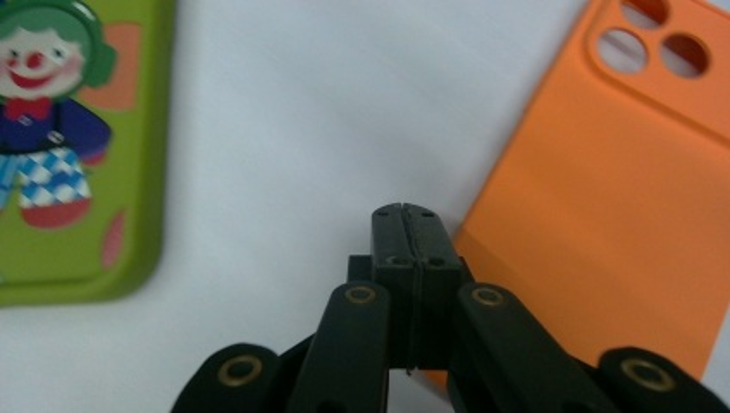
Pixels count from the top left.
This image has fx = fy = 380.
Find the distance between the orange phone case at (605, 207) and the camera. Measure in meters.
0.113 m
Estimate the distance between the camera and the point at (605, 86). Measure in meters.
0.121 m
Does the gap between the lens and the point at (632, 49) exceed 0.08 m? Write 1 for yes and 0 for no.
1
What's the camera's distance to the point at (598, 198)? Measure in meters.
0.114 m
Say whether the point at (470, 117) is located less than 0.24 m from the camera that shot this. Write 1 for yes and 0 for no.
1
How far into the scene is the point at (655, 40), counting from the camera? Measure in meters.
0.121 m
